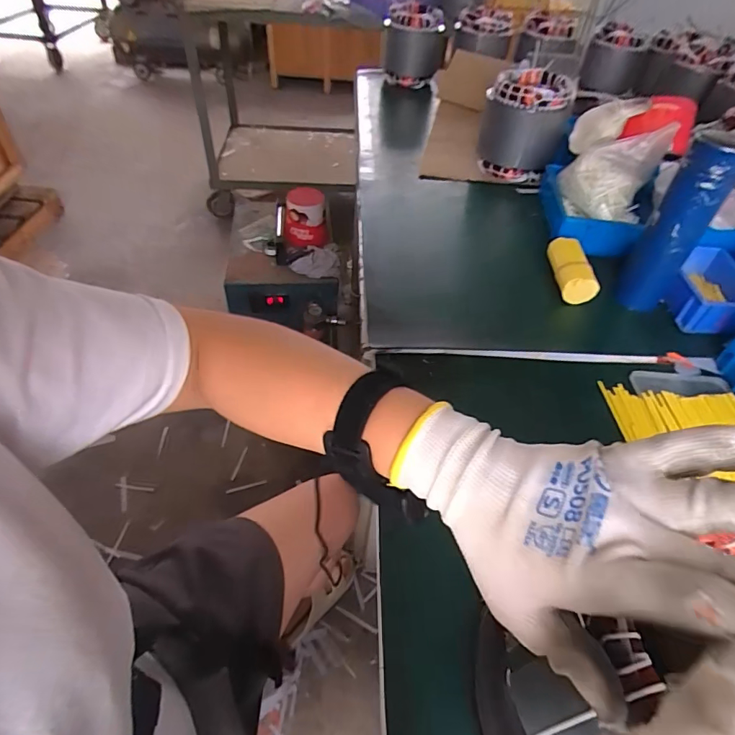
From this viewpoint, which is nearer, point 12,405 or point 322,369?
point 12,405

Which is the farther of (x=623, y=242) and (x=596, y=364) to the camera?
(x=623, y=242)

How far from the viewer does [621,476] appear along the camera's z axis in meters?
0.21

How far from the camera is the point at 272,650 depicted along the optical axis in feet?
1.79

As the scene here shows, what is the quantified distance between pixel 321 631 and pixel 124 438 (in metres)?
0.76

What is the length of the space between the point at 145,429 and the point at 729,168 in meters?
1.37

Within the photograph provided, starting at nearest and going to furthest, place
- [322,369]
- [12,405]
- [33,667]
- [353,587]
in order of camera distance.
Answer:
1. [33,667]
2. [12,405]
3. [322,369]
4. [353,587]

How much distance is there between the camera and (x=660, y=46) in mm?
1310

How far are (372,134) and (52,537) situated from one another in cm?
100.9

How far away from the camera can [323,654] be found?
997 millimetres

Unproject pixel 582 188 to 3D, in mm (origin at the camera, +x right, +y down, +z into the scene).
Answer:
(356, -296, 749)

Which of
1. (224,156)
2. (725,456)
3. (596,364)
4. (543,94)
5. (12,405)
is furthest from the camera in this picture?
(224,156)

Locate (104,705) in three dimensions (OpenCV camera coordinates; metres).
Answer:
(-0.141, 0.182, 0.243)

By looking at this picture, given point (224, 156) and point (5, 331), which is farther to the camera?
point (224, 156)

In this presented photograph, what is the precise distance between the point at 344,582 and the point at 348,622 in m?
0.09

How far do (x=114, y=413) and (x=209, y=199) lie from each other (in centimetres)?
218.3

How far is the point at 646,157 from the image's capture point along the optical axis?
0.72 meters

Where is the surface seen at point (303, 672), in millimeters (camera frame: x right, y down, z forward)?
(-139, 658, 975)

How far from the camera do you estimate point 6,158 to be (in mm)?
1811

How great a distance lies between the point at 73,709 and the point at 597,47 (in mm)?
1723

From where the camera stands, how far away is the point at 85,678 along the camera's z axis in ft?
0.76

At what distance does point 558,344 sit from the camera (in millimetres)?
572

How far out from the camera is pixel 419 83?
4.334 ft
